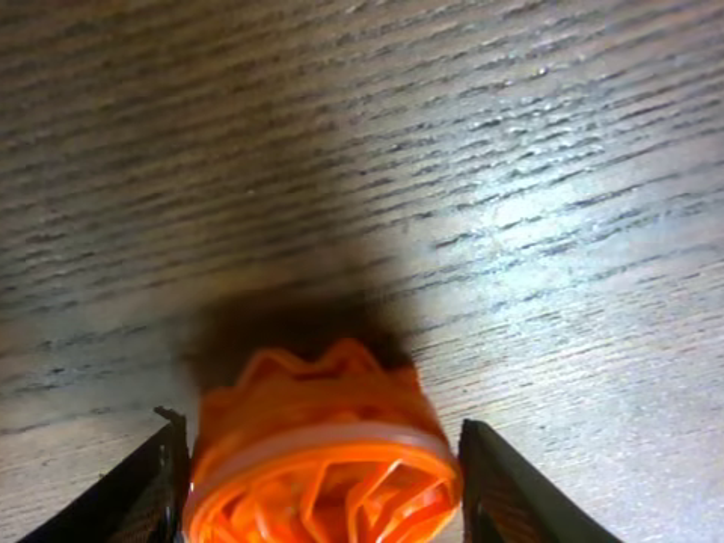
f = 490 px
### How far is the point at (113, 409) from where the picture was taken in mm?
94

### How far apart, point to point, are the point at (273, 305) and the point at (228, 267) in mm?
11

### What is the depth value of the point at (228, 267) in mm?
79

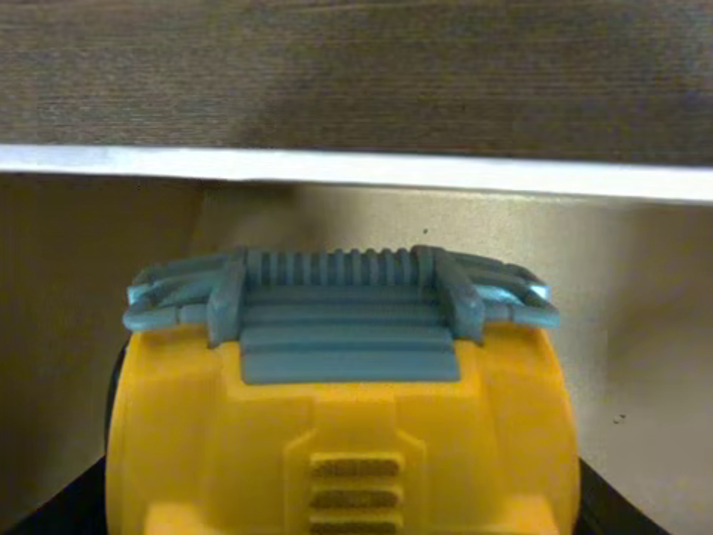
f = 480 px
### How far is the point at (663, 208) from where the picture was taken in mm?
141

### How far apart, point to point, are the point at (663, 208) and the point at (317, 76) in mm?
105

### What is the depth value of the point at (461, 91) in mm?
140

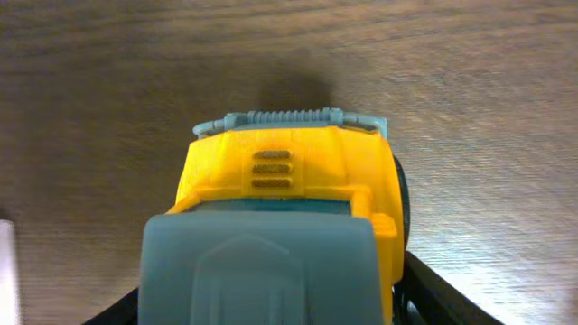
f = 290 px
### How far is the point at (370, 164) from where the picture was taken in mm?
69

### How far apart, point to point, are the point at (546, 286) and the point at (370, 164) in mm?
97

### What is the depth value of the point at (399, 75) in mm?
106

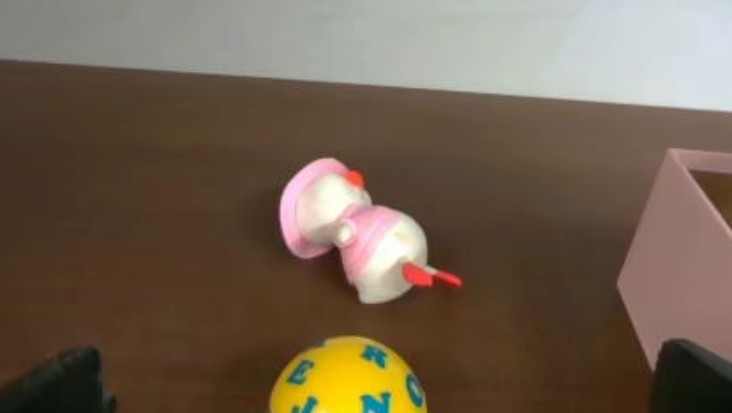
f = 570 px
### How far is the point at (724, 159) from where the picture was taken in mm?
311

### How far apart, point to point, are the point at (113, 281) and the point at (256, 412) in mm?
131

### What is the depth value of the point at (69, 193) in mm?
425

